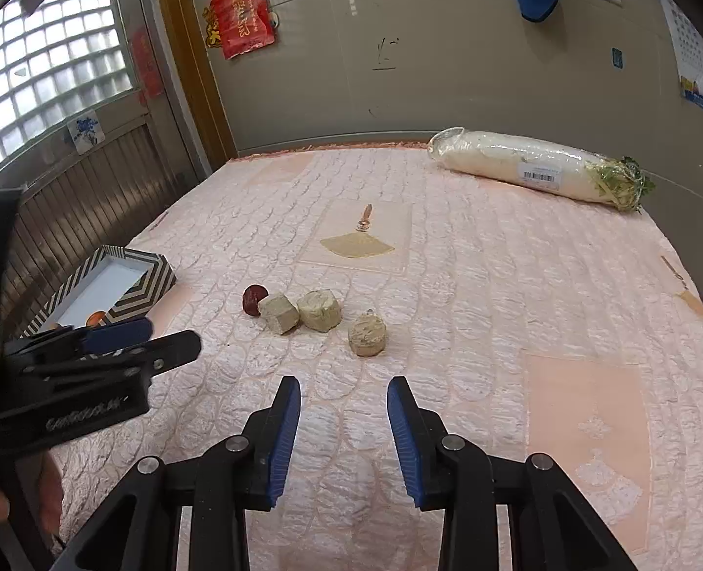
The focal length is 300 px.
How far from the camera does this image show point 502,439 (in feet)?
0.449

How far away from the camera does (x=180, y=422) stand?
170mm

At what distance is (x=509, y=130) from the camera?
552mm

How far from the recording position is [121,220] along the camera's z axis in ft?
1.717

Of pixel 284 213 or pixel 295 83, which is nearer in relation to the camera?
pixel 284 213

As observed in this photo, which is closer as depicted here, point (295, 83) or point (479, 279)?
point (479, 279)

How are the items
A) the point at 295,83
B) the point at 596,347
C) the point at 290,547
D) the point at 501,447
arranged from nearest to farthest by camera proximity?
the point at 290,547, the point at 501,447, the point at 596,347, the point at 295,83

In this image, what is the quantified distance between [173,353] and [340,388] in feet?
0.335

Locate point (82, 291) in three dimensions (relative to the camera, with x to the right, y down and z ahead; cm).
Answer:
(-42.3, -0.2, 33.4)

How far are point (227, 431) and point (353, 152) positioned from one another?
0.498 m

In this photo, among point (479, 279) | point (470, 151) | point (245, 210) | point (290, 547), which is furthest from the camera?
point (245, 210)

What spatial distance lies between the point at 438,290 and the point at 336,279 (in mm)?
86

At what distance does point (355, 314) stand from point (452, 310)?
0.073 metres

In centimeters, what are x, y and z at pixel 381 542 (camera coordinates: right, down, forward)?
(1.7, 12.4, 10.7)

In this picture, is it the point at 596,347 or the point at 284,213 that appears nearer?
the point at 596,347

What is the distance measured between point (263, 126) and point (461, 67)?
530mm

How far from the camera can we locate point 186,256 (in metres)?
0.333

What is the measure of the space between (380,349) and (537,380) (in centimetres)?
10.8

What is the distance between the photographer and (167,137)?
0.599 meters

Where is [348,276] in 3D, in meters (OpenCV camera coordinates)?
(-0.002, -0.007, 0.259)

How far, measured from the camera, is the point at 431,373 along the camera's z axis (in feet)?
0.585

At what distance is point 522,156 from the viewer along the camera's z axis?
31.3 centimetres

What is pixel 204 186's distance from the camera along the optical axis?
0.553 metres
